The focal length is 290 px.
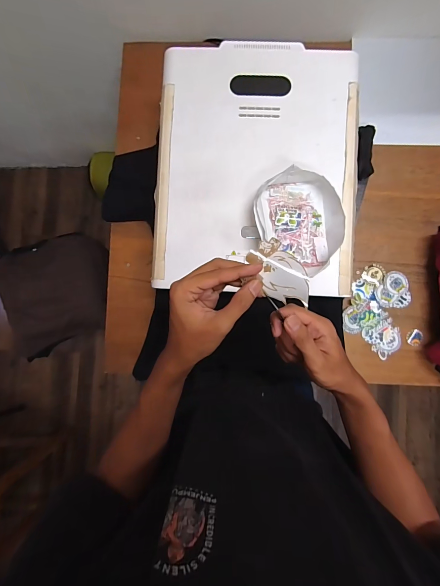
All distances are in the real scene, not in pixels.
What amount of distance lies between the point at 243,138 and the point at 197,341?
46.0 centimetres

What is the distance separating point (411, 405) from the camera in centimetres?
146.0

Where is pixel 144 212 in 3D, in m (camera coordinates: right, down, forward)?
(-0.213, -0.226, 0.804)

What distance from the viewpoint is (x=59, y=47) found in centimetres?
157.6

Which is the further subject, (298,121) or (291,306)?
(298,121)

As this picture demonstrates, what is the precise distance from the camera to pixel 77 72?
1.667 m

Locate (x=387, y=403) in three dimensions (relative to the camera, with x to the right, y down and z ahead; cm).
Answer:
(84.2, 55.9, 143.9)

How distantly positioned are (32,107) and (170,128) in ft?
5.493

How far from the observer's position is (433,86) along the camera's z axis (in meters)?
0.866

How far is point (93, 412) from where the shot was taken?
1475 mm

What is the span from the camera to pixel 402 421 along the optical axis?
1454 mm

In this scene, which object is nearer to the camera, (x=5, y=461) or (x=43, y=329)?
(x=43, y=329)

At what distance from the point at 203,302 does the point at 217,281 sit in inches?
1.99

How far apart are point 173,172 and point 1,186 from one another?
1.569 m

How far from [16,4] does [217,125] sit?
1716mm

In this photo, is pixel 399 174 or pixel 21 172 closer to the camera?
pixel 399 174

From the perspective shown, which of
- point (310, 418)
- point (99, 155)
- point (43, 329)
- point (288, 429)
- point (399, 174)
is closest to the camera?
point (288, 429)

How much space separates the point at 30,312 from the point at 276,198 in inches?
36.17

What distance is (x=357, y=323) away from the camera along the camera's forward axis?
0.713 meters

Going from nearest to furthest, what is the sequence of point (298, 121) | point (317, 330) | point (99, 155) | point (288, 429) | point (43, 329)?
point (317, 330), point (288, 429), point (298, 121), point (43, 329), point (99, 155)

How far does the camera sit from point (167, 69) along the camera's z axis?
59.7 cm

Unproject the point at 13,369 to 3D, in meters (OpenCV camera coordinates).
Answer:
(-1.076, 0.397, 1.488)

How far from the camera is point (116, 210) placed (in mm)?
770
